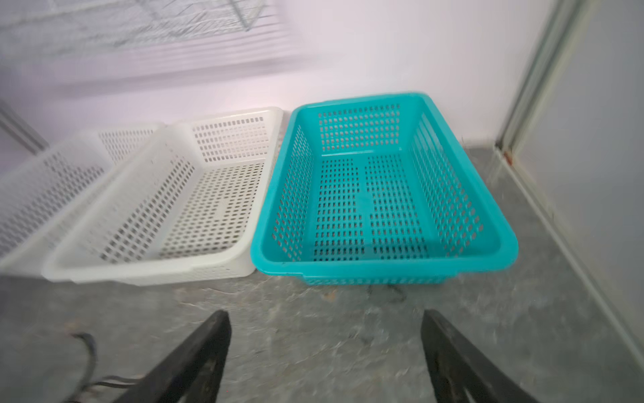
Q1. Nudging the white basket at pixel 166,227 so it sits nearer the image's vertical centre line means moving it which way, left or right?
A1. Right.

Q2. Suppose the white basket at pixel 166,227 gets flicked horizontally so it leaves the picture as soon as possible. Does it go left or right?
A2. Left.

